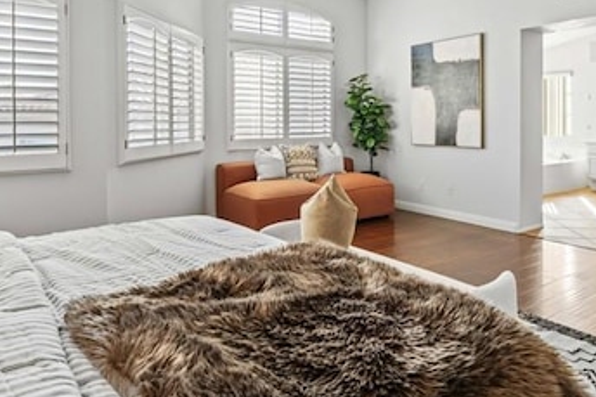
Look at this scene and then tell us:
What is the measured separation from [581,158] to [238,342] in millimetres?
8440

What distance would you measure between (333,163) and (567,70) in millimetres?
5102

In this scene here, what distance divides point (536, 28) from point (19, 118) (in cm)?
465

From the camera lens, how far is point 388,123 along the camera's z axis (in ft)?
20.8

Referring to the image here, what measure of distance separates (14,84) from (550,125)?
8.18m

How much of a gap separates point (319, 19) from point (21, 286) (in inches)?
212

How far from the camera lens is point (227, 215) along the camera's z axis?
5.20 metres

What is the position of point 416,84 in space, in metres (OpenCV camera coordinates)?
(1.48, -1.44, 5.90)

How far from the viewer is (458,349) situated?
997mm

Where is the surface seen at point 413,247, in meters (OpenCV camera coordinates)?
(1.05, 0.42, 4.49)

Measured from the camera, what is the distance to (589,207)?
6.30 metres

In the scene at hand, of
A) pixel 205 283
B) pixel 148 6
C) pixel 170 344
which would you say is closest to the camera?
pixel 170 344

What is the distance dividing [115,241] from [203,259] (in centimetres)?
51

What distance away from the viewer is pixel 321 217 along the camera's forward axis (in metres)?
2.41

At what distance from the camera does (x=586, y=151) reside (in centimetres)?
799

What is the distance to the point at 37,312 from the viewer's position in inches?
52.3

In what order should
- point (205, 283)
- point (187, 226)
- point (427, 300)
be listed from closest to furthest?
point (427, 300) < point (205, 283) < point (187, 226)

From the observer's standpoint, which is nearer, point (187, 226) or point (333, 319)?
point (333, 319)

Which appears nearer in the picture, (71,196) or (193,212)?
(71,196)

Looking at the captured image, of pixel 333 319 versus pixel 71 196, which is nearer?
pixel 333 319

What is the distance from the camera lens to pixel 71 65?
3.59 m

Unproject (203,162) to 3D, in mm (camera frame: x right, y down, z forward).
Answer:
(-1046, -425, 5387)

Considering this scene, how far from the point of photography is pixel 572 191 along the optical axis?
763cm
